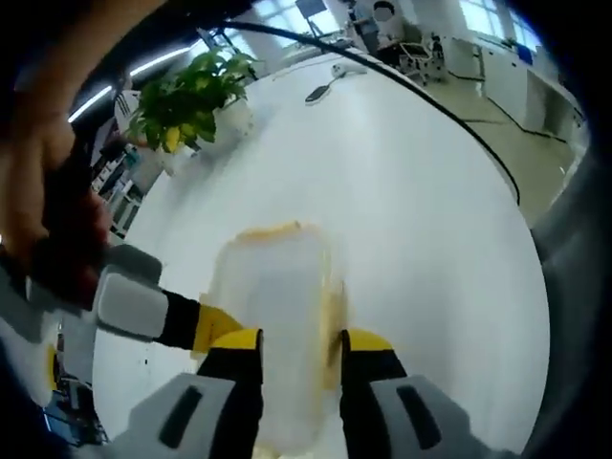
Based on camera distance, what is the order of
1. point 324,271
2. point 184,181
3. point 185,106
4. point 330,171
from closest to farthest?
point 324,271 < point 330,171 < point 185,106 < point 184,181

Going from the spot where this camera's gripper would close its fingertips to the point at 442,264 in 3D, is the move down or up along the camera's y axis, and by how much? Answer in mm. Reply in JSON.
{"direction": "up", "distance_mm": 24}

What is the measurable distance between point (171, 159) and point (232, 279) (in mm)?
645

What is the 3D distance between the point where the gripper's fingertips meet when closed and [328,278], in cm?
8.7

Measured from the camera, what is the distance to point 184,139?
376 millimetres

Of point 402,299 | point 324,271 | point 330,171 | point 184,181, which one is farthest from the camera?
point 184,181

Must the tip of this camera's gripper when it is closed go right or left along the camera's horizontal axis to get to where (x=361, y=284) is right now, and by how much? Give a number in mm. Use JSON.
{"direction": "right", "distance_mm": 61}

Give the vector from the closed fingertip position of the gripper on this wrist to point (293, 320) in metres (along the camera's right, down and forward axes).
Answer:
(-0.008, 0.036, 0.073)

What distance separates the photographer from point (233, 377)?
0.185 feet

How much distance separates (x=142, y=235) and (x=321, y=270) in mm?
642

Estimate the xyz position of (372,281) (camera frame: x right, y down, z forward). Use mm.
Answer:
(68, 43, 186)

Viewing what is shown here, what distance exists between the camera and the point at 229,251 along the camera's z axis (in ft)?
0.950

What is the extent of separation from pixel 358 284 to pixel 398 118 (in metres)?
0.321

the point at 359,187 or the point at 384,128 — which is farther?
the point at 384,128

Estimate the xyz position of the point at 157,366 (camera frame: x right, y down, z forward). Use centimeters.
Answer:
(-25.8, 22.9, 23.0)

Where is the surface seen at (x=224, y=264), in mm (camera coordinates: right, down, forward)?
(-116, 40, 281)

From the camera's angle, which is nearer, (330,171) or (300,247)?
(300,247)

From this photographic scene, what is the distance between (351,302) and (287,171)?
0.243m

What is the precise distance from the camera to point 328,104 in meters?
0.435

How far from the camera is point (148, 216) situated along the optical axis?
58.8 centimetres

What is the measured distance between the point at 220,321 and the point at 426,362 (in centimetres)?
16.5

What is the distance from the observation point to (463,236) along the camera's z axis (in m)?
0.163

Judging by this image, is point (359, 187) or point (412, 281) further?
point (359, 187)

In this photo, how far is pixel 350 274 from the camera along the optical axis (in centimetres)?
19.8

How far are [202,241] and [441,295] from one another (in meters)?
0.365

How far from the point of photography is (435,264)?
0.542 feet

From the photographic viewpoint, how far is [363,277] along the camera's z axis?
191 mm
